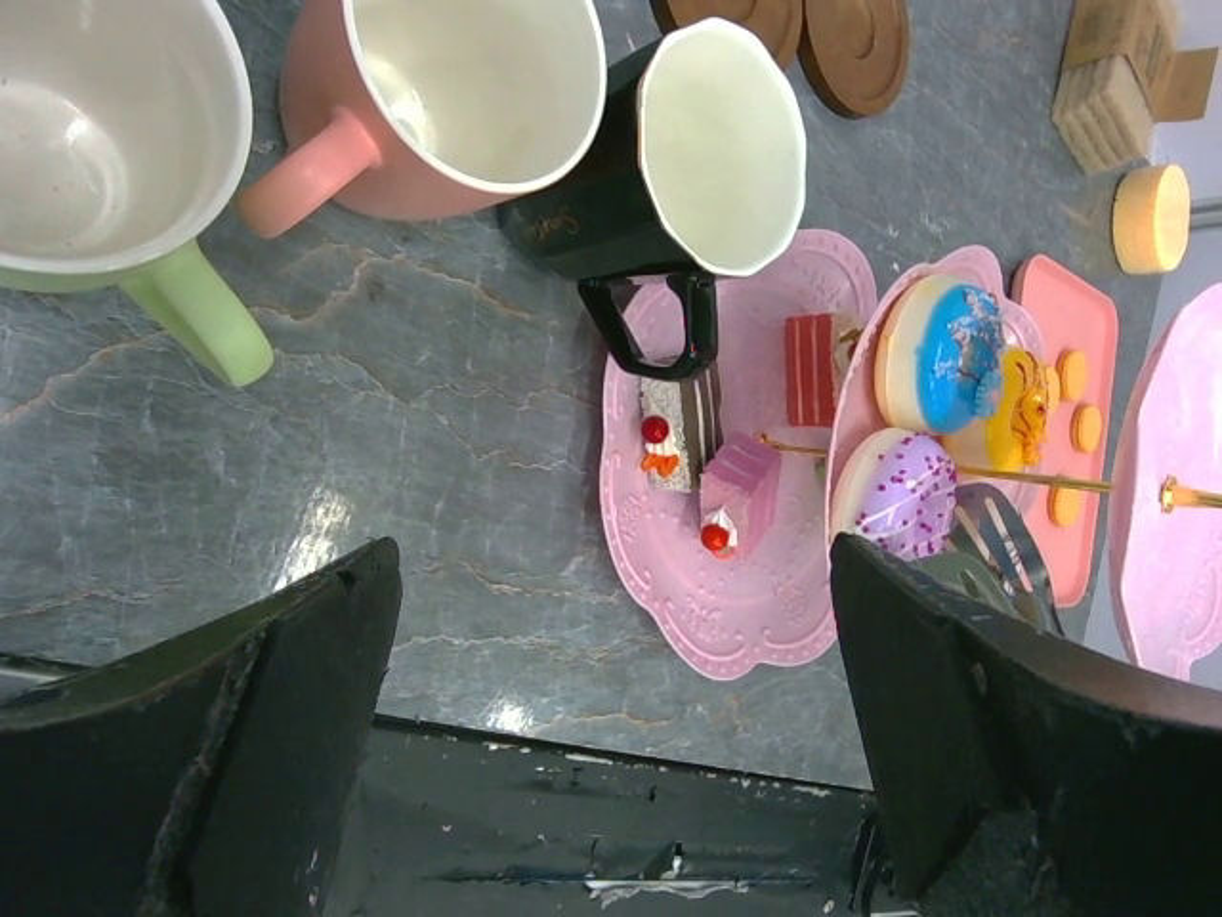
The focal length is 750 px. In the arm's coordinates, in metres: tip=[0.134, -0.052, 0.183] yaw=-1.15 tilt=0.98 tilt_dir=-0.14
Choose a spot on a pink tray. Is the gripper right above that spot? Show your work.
Pink tray: pixel (732, 616)
Where the gripper would land: (326, 482)
Error right in the image ~ 0.221 m
Error up in the image ~ -0.091 m
Image right, in the arm's axes = (cos(yaw), sin(yaw)) = (cos(-1.15), sin(-1.15)) = (0.408, -0.913)
Image up, in the arm's axes = (-sin(yaw), cos(yaw)) = (0.913, 0.408)
Move = error right * image right + error up * image up = 0.221 * (0.408, -0.913) + (-0.091) * (0.913, 0.408) = (0.007, -0.239) m
New position = tip + move = (0.134, -0.052) + (0.007, -0.239) = (0.141, -0.291) m
Length of the move = sqrt(0.007**2 + (-0.239)**2) = 0.239 m
Lined up (within 0.02 m)? 0.239 >= 0.02, so no
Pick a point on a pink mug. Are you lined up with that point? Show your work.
Pink mug: pixel (426, 109)
Where the gripper would land: (326, 482)
Error right in the image ~ 0.039 m
Error up in the image ~ 0.145 m
Image right, in the arm's axes = (cos(yaw), sin(yaw)) = (cos(-1.15), sin(-1.15)) = (0.408, -0.913)
Image up, in the arm's axes = (-sin(yaw), cos(yaw)) = (0.913, 0.408)
Move = error right * image right + error up * image up = 0.039 * (0.408, -0.913) + 0.145 * (0.913, 0.408) = (0.148, 0.024) m
New position = tip + move = (0.134, -0.052) + (0.148, 0.024) = (0.282, -0.028) m
Length of the move = sqrt(0.148**2 + 0.024**2) = 0.150 m
Lined up (within 0.02 m)? 0.150 >= 0.02, so no
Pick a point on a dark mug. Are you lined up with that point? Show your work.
Dark mug: pixel (684, 191)
Where the gripper would land: (326, 482)
Error right in the image ~ 0.128 m
Error up in the image ~ 0.117 m
Image right, in the arm's axes = (cos(yaw), sin(yaw)) = (cos(-1.15), sin(-1.15)) = (0.408, -0.913)
Image up, in the arm's axes = (-sin(yaw), cos(yaw)) = (0.913, 0.408)
Move = error right * image right + error up * image up = 0.128 * (0.408, -0.913) + 0.117 * (0.913, 0.408) = (0.159, -0.069) m
New position = tip + move = (0.134, -0.052) + (0.159, -0.069) = (0.293, -0.121) m
Length of the move = sqrt(0.159**2 + (-0.069)**2) = 0.173 m
Lined up (within 0.02 m)? 0.173 >= 0.02, so no
